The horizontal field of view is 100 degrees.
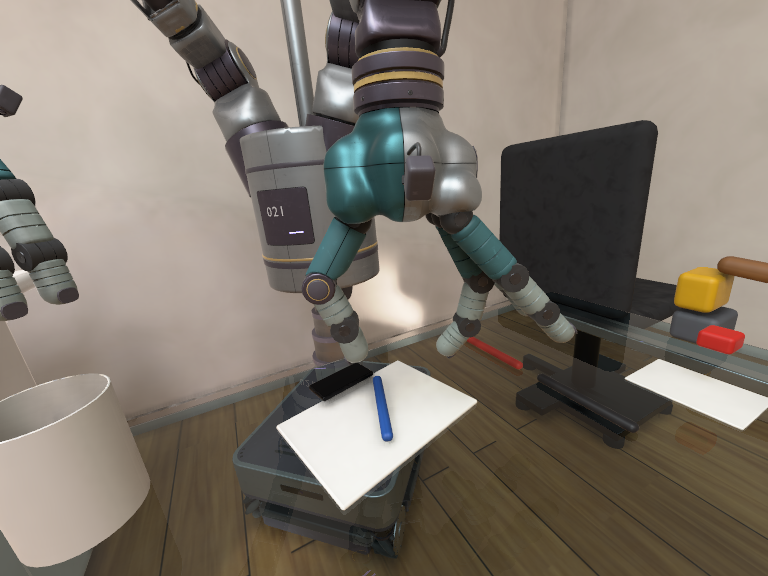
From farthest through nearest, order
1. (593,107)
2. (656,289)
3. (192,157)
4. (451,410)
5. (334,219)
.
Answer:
(593,107) > (192,157) > (656,289) > (451,410) > (334,219)

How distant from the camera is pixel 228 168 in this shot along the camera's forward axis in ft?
4.91

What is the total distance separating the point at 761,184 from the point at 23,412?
2.59 m

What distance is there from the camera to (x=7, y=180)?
27.6 cm

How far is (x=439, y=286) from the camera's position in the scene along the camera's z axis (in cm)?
221.8

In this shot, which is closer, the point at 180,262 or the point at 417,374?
the point at 417,374

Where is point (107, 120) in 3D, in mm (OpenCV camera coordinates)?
(-1089, -660, 1273)

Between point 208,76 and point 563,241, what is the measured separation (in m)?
1.20

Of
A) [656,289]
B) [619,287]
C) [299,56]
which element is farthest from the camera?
[656,289]

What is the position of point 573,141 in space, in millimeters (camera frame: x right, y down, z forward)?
(612, -473, 1044)

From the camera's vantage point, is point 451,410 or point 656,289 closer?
point 451,410

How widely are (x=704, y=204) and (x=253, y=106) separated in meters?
2.28

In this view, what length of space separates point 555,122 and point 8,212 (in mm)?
2839

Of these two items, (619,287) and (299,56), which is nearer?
(299,56)

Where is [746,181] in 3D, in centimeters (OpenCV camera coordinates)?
(180.2, -52.9, 160.7)

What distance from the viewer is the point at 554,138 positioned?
1112mm

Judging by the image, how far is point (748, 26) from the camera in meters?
1.50

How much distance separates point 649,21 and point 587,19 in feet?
1.30

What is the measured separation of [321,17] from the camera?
152.3 cm

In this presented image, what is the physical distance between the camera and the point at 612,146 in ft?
3.10

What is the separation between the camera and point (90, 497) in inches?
11.48

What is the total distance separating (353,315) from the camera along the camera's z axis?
1.189 feet

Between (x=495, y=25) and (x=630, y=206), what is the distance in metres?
1.68
